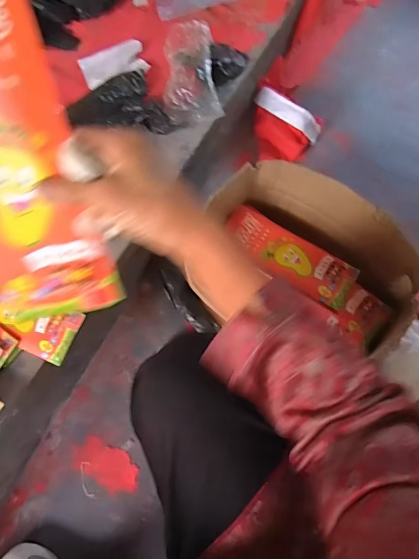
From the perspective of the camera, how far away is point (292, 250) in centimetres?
65.5

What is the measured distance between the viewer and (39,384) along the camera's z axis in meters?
0.623

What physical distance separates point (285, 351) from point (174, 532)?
8.35 inches

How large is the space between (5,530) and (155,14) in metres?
1.175

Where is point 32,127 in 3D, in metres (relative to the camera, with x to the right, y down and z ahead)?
(-0.115, -0.099, 0.238)

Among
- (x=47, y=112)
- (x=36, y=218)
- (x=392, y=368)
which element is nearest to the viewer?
(x=47, y=112)

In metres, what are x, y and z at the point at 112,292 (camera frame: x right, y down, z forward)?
(-0.082, 0.011, 0.312)

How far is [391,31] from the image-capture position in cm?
119.8

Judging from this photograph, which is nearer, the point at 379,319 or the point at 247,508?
the point at 247,508

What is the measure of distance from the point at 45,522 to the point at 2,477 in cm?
14.1

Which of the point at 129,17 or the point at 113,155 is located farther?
the point at 129,17

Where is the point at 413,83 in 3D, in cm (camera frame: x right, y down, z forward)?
(62.0, -59.6, 111.8)

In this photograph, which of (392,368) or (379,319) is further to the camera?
(392,368)

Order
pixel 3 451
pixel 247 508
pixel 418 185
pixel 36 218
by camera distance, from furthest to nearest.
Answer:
pixel 418 185
pixel 3 451
pixel 247 508
pixel 36 218

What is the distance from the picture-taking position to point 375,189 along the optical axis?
0.992 meters

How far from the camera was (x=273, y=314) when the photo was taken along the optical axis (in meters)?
0.256

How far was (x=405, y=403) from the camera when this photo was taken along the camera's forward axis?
0.245m

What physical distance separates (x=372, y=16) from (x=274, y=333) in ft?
4.614

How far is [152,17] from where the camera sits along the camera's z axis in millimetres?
930

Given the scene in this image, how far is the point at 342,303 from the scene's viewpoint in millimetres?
619

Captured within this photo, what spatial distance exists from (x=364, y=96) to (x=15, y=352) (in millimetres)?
1156

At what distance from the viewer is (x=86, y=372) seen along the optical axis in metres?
0.749

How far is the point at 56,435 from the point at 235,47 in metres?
0.944
